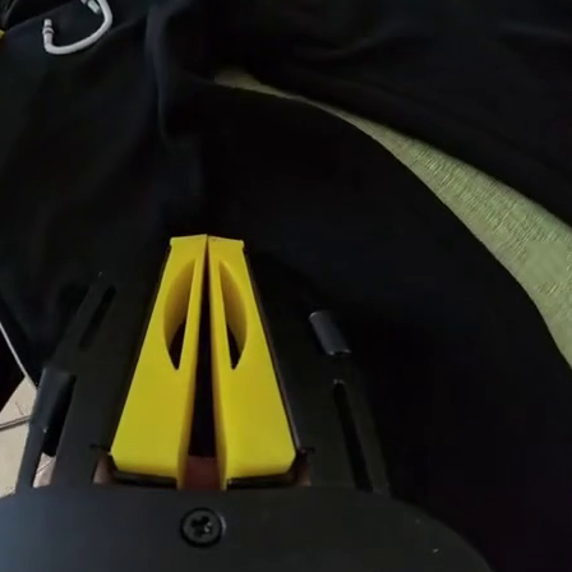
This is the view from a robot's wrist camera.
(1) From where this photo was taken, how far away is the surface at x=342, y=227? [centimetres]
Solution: About 15.9 centimetres.
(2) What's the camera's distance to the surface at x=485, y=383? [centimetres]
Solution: About 15.0 centimetres from the camera.
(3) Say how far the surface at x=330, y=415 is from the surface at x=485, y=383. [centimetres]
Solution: roughly 11.4 centimetres
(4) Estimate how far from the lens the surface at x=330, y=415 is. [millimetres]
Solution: Roughly 73 millimetres from the viewpoint.
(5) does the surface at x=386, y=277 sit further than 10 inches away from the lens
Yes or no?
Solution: No.
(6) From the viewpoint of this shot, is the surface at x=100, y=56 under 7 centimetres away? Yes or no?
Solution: No.
